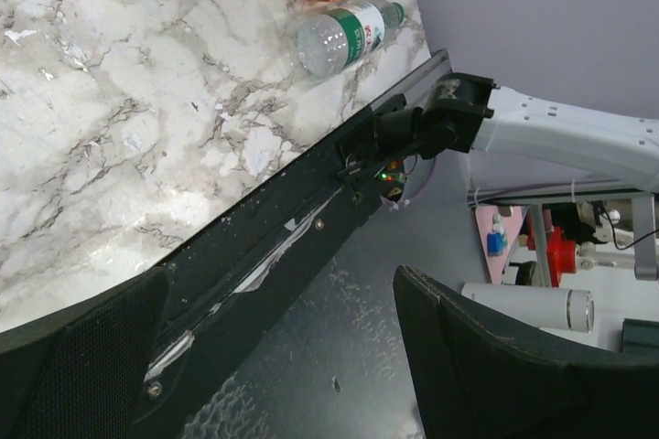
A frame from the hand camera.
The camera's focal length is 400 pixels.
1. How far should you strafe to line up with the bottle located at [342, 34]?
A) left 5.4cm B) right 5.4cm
B)
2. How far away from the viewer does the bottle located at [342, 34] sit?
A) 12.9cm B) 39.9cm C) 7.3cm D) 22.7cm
B)
